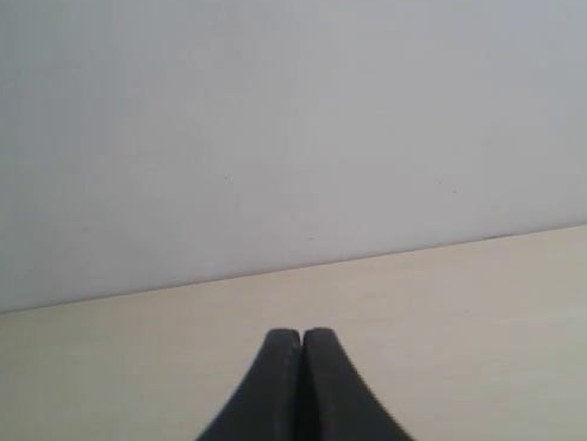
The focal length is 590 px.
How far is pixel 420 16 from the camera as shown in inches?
26.14

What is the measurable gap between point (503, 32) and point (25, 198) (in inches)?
26.55

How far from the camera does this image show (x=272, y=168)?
0.790 metres

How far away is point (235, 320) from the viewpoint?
2.666ft

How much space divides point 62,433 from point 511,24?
0.704 metres

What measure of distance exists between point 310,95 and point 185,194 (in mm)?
231

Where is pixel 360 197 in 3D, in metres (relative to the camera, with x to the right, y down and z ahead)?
(0.092, -0.032, 0.804)

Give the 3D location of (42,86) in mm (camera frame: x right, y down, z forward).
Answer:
(-319, -171, 751)

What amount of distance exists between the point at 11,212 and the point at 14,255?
0.080m

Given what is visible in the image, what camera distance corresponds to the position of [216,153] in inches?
30.83

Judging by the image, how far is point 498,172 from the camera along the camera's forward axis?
76.6 centimetres

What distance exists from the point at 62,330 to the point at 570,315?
2.312 feet

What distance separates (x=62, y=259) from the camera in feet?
2.981

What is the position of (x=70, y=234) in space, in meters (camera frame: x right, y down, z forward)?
(-0.331, 0.020, 0.880)

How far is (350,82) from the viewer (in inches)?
28.09

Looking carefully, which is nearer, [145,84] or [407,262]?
[145,84]

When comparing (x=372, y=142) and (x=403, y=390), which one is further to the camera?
(x=372, y=142)

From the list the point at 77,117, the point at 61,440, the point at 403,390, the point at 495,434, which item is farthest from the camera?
the point at 77,117

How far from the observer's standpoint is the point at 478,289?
2.431ft

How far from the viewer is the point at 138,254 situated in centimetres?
89.1

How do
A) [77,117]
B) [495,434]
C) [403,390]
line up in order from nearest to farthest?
[495,434]
[403,390]
[77,117]

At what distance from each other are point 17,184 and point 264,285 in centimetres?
37.9
